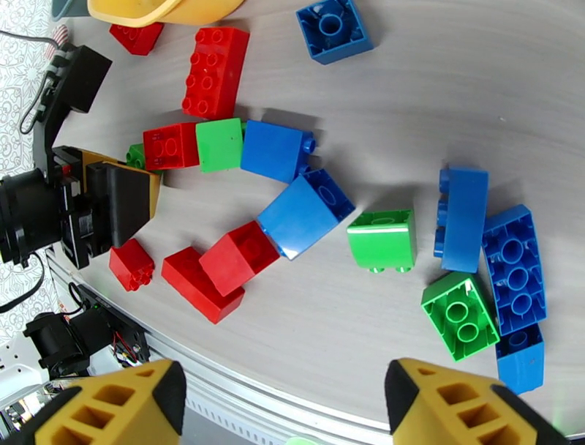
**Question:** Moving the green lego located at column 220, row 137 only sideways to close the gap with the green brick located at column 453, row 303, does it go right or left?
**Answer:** right

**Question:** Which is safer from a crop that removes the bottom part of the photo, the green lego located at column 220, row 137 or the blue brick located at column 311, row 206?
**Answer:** the green lego

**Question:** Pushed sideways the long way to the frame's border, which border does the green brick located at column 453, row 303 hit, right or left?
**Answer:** left

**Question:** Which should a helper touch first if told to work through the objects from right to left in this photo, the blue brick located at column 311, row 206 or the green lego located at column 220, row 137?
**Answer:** the blue brick

